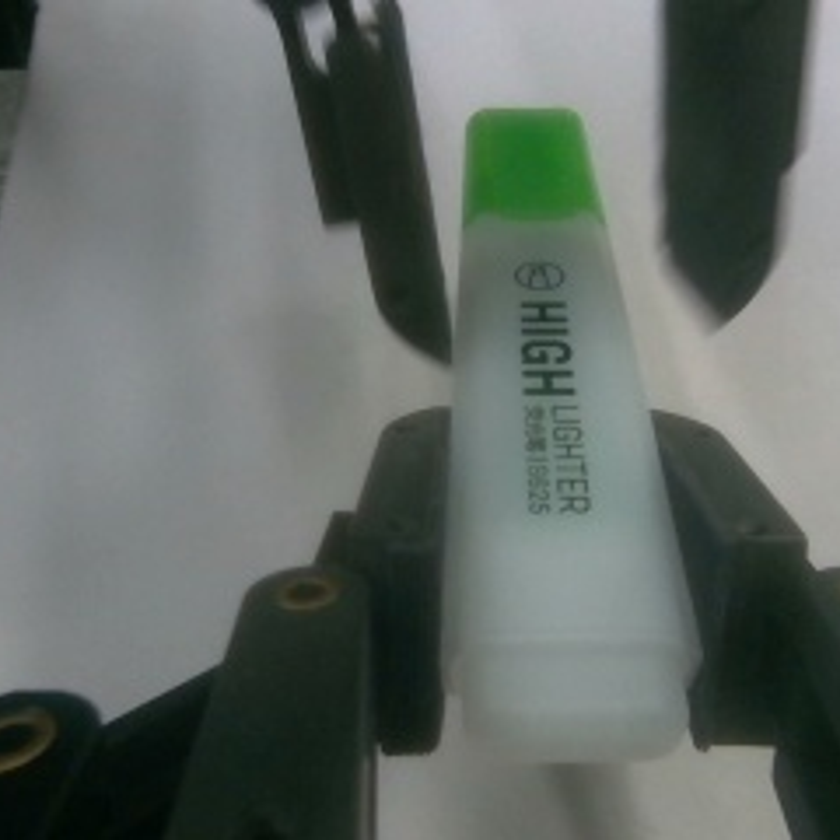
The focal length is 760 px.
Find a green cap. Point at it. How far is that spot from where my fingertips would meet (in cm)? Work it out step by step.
Where the fingertips would meet: at (538, 464), depth ≈ 11.2 cm
Green cap: at (526, 173), depth ≈ 11.4 cm
Ahead = object depth - fingertip depth = 11.4 - 11.2 = 0.2 cm
Right of the fingertips ≈ -0.2 cm
Down from the fingertips ≈ -4.3 cm
Distance = √(ahead² + right² + down²) = √(0.2² + (-0.2)² + (-4.3)²) = 4.3 cm
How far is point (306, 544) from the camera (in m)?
0.143
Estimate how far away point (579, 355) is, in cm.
8.6
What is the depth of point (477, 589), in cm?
6.9
